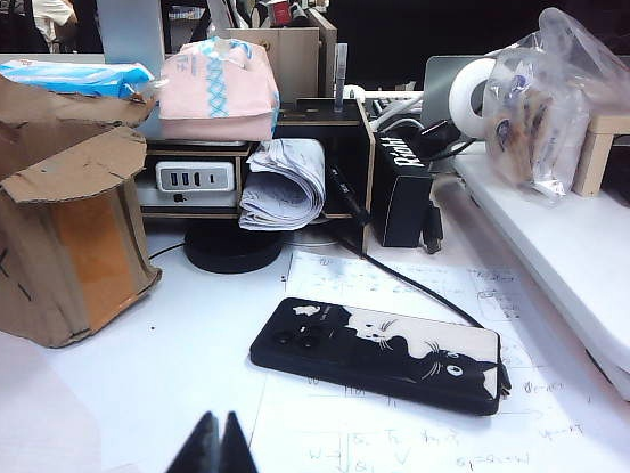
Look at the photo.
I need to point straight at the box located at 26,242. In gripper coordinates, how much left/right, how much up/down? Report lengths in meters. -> It's 0.162 meters left and 0.117 meters down.
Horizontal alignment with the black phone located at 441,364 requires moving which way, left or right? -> From what I can see, right.
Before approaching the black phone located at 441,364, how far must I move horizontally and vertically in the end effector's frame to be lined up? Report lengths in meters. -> Shift 0.119 meters right and 0.185 meters down.
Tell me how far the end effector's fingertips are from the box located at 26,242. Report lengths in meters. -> My estimate: 0.302 meters.
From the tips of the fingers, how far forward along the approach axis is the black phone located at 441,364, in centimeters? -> 18.6 centimeters forward.
